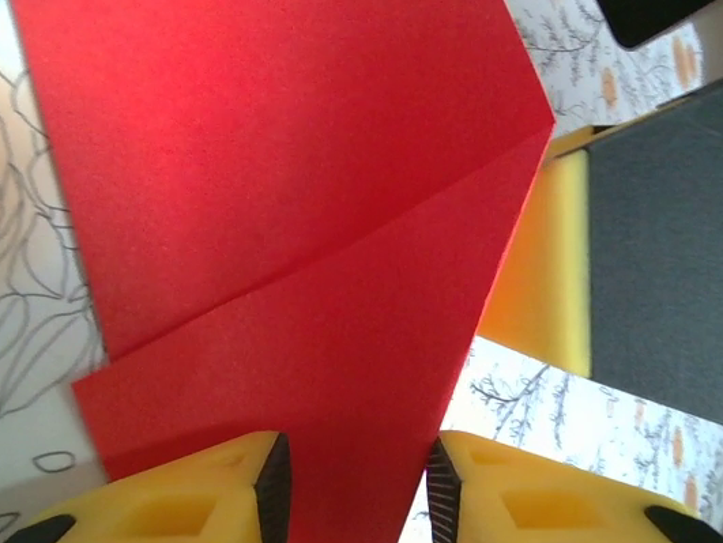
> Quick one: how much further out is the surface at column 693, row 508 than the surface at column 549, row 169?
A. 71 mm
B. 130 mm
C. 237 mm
C
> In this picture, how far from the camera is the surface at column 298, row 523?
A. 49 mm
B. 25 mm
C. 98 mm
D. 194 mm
C
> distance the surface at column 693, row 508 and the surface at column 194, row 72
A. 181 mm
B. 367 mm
B
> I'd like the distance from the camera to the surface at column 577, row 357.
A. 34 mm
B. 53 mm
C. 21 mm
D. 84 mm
D
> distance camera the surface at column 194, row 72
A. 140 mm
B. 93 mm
B
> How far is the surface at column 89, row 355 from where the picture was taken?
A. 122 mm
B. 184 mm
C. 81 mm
C
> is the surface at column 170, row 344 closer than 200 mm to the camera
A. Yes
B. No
A
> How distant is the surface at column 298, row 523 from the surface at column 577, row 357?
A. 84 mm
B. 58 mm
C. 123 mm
B
